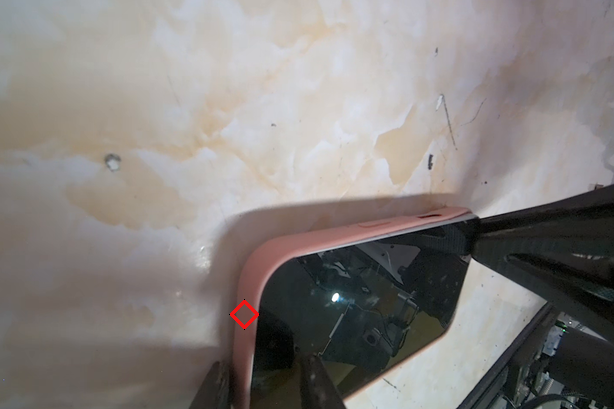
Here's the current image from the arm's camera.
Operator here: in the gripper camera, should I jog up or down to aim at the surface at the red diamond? up
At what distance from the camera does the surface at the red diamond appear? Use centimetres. around 9 centimetres
